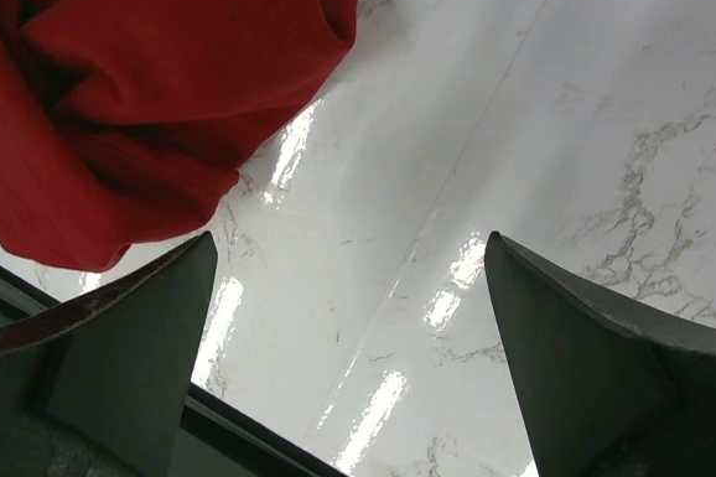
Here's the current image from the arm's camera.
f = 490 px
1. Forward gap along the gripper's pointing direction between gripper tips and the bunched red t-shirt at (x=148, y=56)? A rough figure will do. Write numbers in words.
Five centimetres
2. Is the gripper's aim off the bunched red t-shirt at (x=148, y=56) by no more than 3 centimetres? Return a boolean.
False
